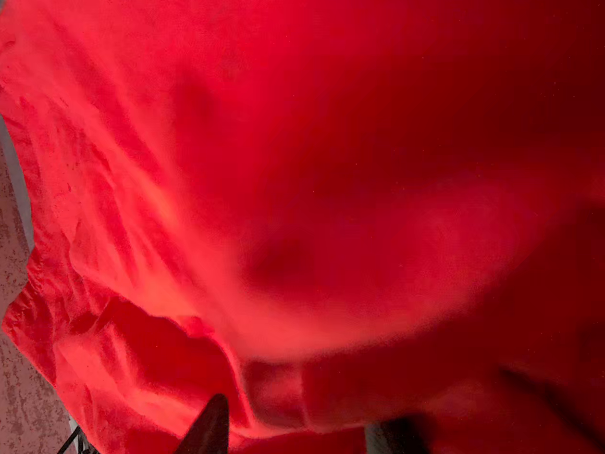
I'd like the distance from the camera to the spot at (0,429).
Answer:
0.585 metres
Depth reading at the spot at (69,397)?
Answer:
0.261 metres
Depth reading at the spot at (371,422)?
Answer:
0.084 metres
